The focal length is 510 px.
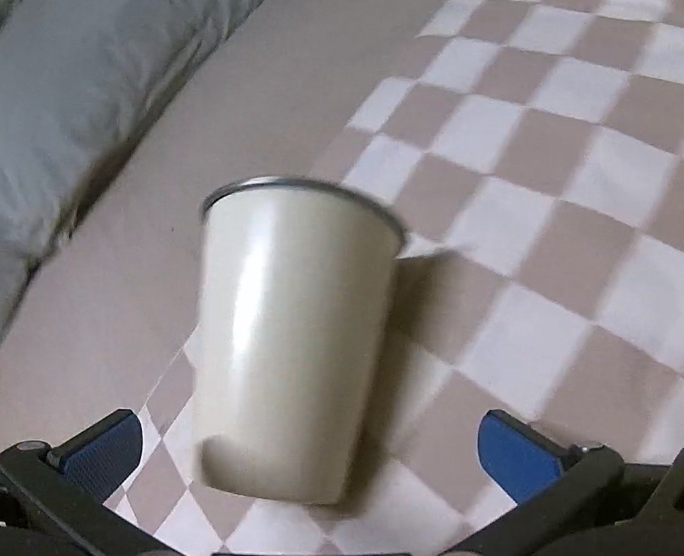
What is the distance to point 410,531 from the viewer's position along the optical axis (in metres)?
0.158

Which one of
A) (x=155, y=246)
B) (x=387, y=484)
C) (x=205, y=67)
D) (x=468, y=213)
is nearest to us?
(x=387, y=484)

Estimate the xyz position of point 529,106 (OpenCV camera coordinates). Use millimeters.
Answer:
(86, -78, 214)

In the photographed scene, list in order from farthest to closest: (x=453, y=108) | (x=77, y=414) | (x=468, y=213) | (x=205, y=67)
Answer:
1. (x=205, y=67)
2. (x=77, y=414)
3. (x=453, y=108)
4. (x=468, y=213)

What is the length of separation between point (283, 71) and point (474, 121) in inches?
15.28

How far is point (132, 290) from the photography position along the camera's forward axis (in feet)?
1.638

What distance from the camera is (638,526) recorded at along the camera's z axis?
0.062 metres

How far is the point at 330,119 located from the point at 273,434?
1.146 feet

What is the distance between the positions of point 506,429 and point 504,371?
46 mm

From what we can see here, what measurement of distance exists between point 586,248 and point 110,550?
171mm

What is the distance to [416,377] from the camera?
0.187 meters

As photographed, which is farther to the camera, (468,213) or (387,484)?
(468,213)

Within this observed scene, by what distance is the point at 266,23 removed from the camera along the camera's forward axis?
26.53 inches

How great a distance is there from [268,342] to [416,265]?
3.16 inches

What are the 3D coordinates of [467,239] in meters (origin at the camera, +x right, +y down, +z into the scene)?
(0.051, -0.016, 0.203)

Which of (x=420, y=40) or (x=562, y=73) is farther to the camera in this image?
(x=420, y=40)

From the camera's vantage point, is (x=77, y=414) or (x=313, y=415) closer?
(x=313, y=415)

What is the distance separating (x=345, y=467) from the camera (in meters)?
0.172

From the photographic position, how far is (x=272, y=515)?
0.190 meters

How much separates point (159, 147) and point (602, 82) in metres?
0.601

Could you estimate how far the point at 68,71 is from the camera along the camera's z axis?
667mm

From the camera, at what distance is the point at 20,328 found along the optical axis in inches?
25.60

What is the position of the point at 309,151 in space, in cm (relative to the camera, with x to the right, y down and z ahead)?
(-2.7, -11.1, 43.9)
